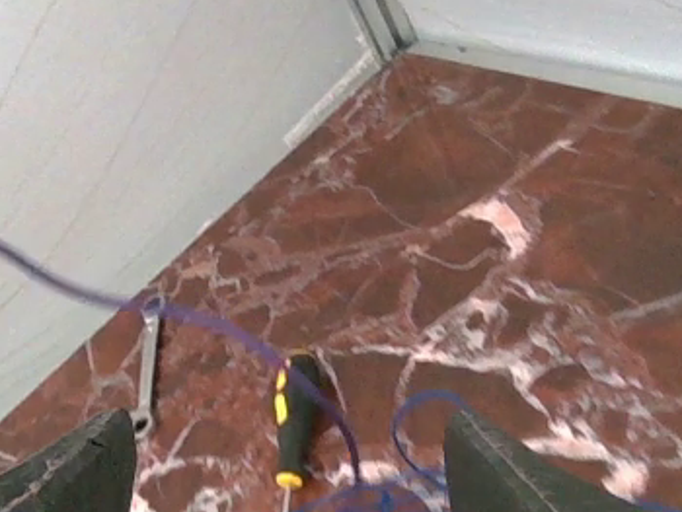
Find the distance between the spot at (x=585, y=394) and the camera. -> approximately 377 mm
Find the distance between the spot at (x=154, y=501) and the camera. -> approximately 454 mm
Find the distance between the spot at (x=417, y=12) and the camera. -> approximately 697 mm
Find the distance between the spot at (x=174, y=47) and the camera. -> approximately 634 mm
